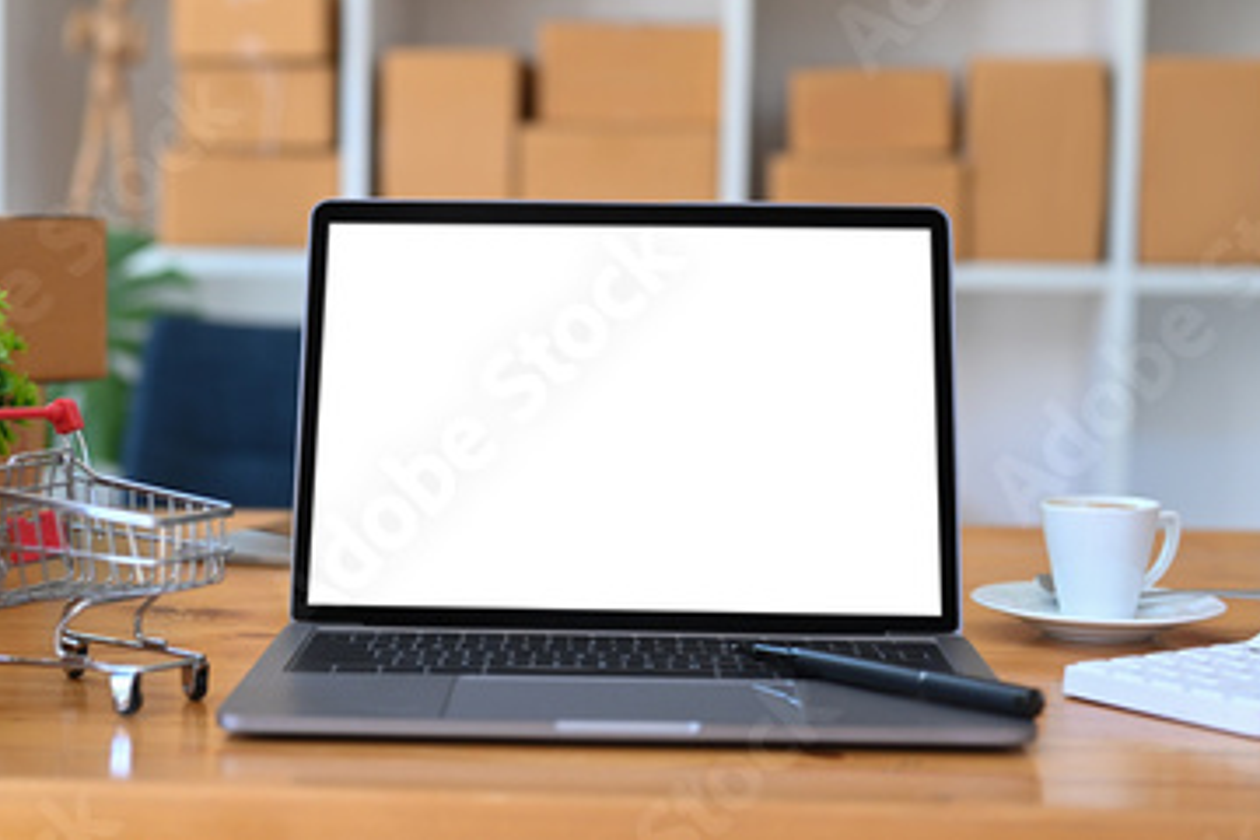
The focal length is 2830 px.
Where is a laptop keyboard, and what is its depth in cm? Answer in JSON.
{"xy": [568, 652], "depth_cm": 124.2}
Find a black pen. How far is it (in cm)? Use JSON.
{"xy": [908, 680], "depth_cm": 115.8}
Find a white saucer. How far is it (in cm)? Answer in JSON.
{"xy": [1093, 628], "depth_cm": 132.4}
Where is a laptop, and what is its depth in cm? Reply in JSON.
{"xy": [617, 474], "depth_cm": 130.5}
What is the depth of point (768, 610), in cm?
127.8
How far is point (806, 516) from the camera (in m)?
1.29
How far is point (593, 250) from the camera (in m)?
1.33
